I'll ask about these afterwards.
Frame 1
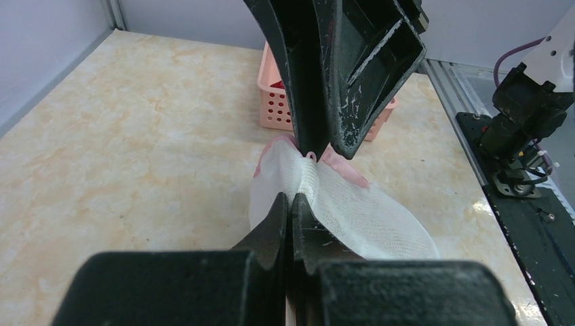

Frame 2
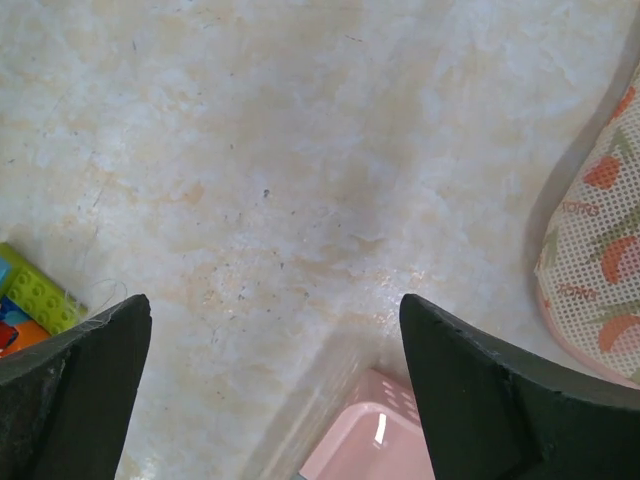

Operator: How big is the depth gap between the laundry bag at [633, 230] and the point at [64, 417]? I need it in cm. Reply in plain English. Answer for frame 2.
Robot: It's 19.1 cm farther away.
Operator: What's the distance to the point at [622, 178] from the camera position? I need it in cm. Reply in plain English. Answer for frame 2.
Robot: 27.3 cm.
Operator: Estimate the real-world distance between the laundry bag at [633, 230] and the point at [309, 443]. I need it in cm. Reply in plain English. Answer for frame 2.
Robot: Straight line: 26.6 cm.
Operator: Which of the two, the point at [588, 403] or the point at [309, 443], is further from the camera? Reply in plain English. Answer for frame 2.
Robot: The point at [309, 443] is more distant.
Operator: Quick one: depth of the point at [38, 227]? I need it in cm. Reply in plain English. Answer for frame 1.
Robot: The depth is 32.4 cm.
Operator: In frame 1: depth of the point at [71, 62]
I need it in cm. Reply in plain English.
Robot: I'd estimate 54.6 cm.
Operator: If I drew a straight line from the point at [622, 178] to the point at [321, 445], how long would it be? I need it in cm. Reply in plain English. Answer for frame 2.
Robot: roughly 26.7 cm
